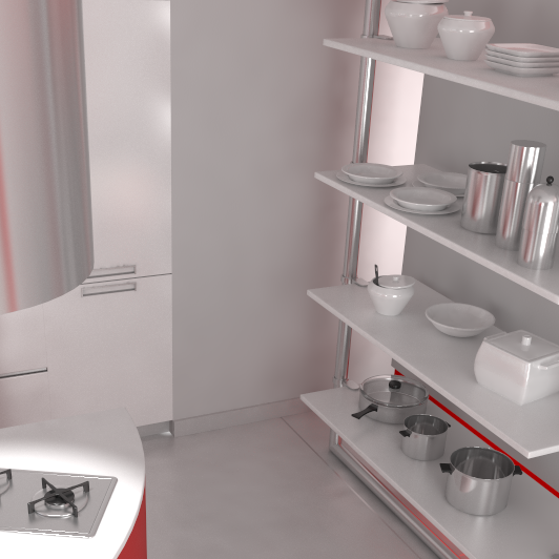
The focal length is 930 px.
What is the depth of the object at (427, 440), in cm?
383.5
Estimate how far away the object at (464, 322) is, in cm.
366.9
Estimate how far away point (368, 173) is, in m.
3.681
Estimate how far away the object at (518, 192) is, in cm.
296.1
